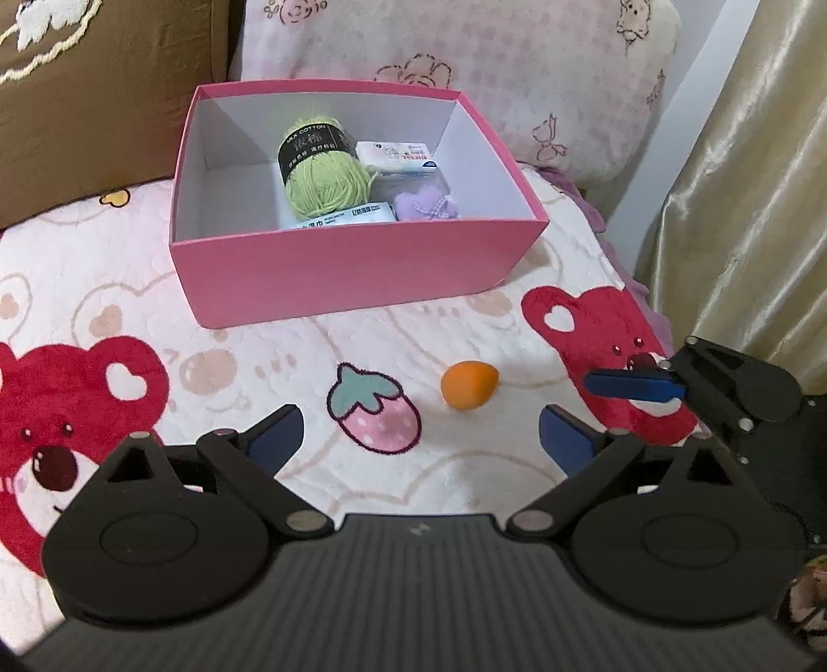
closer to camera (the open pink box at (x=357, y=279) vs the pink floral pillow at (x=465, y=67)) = the open pink box
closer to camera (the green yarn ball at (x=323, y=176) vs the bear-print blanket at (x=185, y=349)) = the bear-print blanket
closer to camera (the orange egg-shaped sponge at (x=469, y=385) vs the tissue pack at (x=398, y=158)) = the orange egg-shaped sponge
